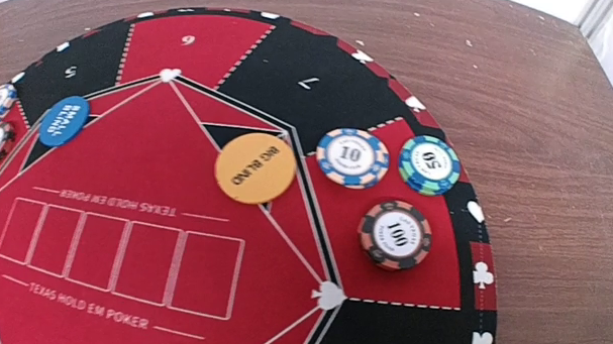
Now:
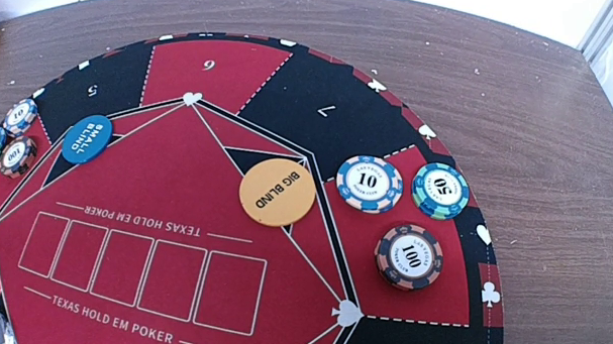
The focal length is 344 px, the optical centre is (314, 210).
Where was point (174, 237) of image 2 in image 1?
[149, 218]
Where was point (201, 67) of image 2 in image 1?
[180, 42]
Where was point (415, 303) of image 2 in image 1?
[402, 284]
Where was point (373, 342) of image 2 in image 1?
[356, 326]
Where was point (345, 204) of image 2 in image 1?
[327, 179]
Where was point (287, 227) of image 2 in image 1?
[265, 204]
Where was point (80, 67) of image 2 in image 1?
[58, 49]
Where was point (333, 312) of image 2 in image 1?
[314, 294]
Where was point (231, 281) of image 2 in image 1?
[207, 263]
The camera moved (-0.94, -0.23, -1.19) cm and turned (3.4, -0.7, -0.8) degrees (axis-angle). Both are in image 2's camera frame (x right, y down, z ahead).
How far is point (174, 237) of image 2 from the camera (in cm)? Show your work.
Same point in image 1: (149, 218)
Lens distortion: too large to triangulate
Estimated depth ≈ 20.3 cm
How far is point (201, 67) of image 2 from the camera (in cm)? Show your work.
Same point in image 1: (180, 42)
Lens distortion: too large to triangulate
Estimated depth ≈ 27.6 cm
